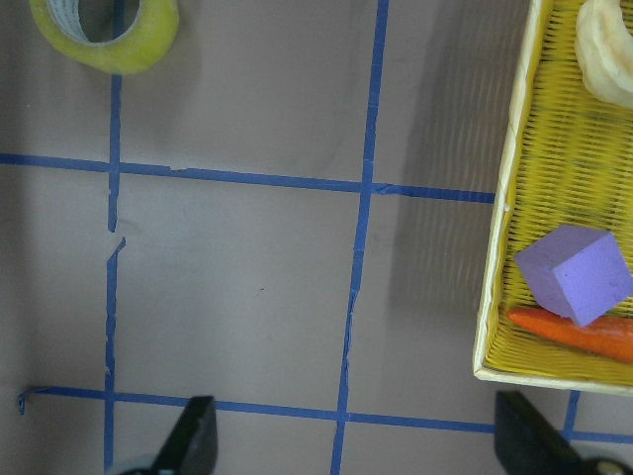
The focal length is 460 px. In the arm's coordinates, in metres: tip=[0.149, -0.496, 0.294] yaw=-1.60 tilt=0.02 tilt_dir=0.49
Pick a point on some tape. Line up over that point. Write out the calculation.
Tape: pixel (139, 48)
Where the gripper would land: (336, 271)
Error right in the picture ≈ -0.162 m
Error up in the picture ≈ 0.200 m
Picture right, in the arm's axes = (cos(yaw), sin(yaw)) = (cos(-1.60), sin(-1.60)) = (-0.029, -1.000)
Picture up, in the arm's axes = (-sin(yaw), cos(yaw)) = (1.000, -0.029)
Move = error right · picture right + error up · picture up = -0.162 · (-0.029, -1.000) + 0.200 · (1.000, -0.029) = (0.205, 0.156) m
Goal = tip + move = (0.149, -0.496) + (0.205, 0.156) = (0.354, -0.340) m
Distance to move = √(0.205² + 0.156²) = 0.258 m
Lined up before the move (within 0.02 m)? 0.258 ≥ 0.02, so no
